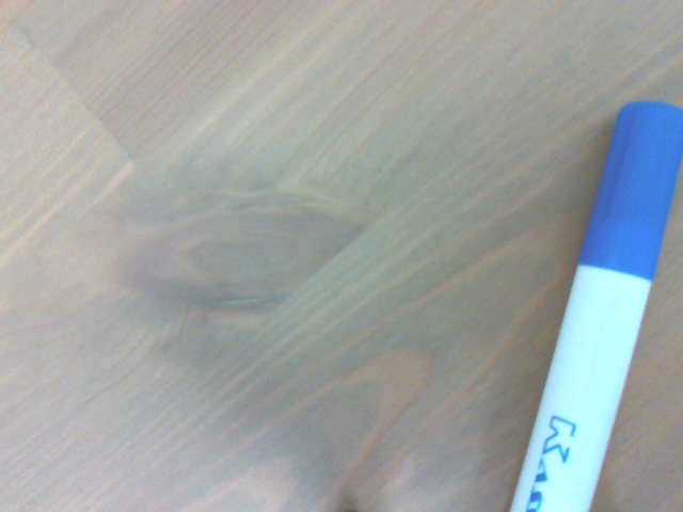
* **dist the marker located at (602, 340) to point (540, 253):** 2.5 cm
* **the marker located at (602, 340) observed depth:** 13.4 cm
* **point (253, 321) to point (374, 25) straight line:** 7.5 cm
